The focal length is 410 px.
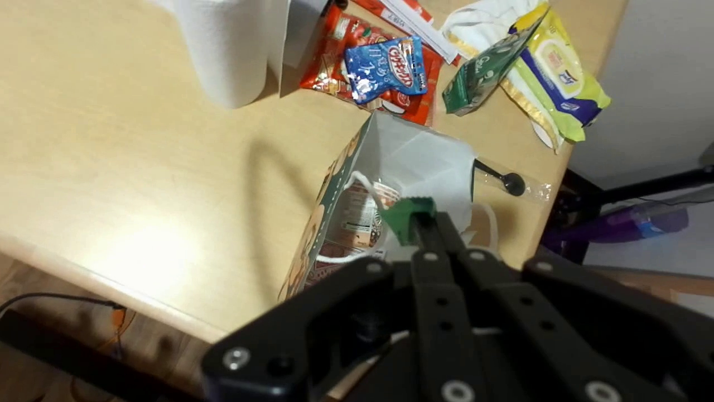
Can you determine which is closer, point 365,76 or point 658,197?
point 365,76

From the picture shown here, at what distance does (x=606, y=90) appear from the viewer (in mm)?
1101

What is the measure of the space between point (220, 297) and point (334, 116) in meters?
0.312

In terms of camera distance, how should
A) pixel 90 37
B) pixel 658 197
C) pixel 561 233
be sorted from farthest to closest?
pixel 561 233
pixel 658 197
pixel 90 37

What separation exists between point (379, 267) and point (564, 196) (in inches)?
66.17

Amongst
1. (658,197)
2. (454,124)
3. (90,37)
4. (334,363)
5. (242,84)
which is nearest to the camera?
(334,363)

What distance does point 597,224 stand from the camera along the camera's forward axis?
1.413 metres

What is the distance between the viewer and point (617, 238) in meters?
1.369

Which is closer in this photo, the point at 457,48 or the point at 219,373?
the point at 219,373

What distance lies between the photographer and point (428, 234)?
0.147 metres

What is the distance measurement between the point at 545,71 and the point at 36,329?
4.508 ft

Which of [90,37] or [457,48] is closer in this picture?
[90,37]

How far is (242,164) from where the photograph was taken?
1.935 feet

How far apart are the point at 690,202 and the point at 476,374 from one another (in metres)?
1.460

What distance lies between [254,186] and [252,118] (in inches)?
4.01

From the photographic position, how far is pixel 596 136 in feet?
4.213

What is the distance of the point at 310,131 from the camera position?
62.0 cm

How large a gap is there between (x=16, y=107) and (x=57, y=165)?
0.295 ft

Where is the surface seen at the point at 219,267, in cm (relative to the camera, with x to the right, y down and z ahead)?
(-19.3, 9.0, 56.4)

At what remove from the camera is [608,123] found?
1.206 metres

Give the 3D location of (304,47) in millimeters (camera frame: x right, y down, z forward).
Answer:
(-82, -231, 611)

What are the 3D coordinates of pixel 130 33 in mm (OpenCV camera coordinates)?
(-320, -236, 572)

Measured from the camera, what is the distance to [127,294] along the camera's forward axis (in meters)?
0.533
